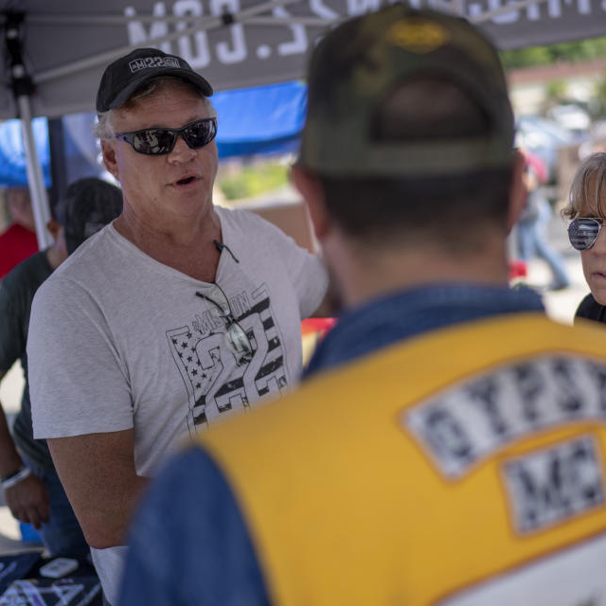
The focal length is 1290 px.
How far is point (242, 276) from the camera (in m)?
2.59
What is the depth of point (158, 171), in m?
2.55
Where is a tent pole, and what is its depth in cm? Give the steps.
Pixel: (26, 124)
Endpoints: (9, 12), (45, 247)
Apparent span = sqrt((45 - 9)**2 + (247 - 12)**2) = 238 px
Physical span ~ 68.3 cm
Depth = focal length * physical span / apparent span = 1290 * 68.3 / 238 = 370.2 cm
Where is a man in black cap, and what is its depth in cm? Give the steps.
Pixel: (11, 346)
Endpoints: (14, 516), (71, 184)
Apparent span = sqrt((71 - 14)**2 + (516 - 184)**2) = 337 px
Physical span ~ 84.3 cm
Depth = focal length * physical span / apparent span = 1290 * 84.3 / 337 = 322.7 cm
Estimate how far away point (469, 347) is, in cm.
175.9
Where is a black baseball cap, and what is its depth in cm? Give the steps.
Pixel: (142, 74)
Endpoints: (98, 85), (191, 67)
Apparent span = sqrt((191 - 98)**2 + (85 - 67)**2) = 95 px
Physical span ~ 18.6 cm
Depth = focal length * physical span / apparent span = 1290 * 18.6 / 95 = 252.6 cm
